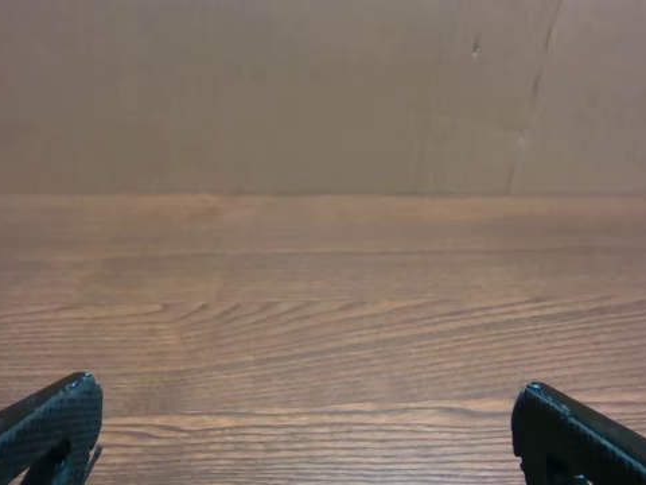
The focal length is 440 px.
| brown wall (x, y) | (310, 94) |
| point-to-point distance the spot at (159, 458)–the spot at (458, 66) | 22 in |
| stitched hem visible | nope |
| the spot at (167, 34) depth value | 20 in |
